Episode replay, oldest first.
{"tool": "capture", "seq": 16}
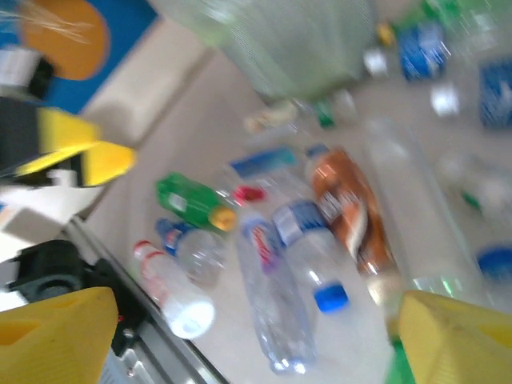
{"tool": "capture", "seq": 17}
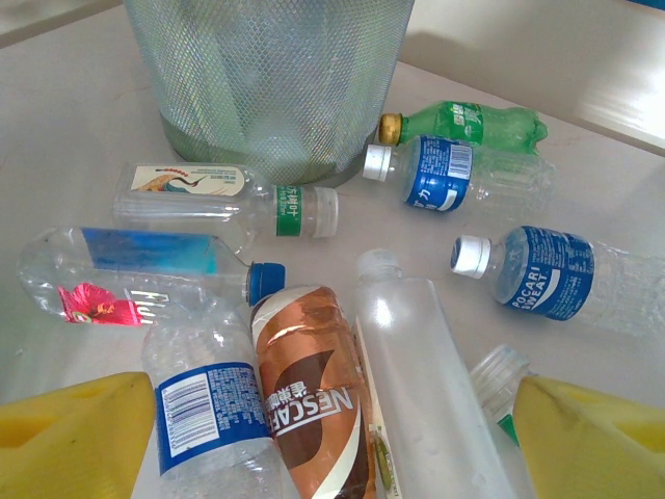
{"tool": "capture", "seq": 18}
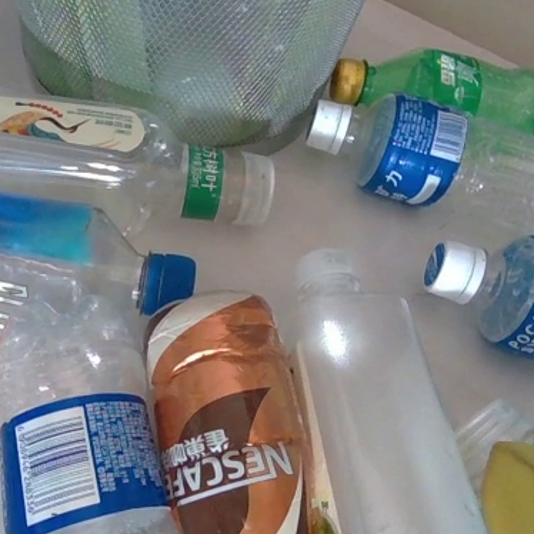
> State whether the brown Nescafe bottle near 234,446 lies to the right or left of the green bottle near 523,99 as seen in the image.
left
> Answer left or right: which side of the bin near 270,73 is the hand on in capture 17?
right
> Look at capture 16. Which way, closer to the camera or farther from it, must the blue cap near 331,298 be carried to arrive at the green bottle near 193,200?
farther
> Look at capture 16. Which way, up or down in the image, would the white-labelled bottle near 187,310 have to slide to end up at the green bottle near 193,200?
up
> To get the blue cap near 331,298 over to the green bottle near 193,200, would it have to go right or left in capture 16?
left
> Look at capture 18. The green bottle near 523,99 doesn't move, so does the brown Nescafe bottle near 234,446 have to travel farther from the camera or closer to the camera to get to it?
farther
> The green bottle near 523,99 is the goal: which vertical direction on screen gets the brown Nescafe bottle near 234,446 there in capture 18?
up
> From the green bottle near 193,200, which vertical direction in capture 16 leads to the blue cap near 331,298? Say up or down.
down
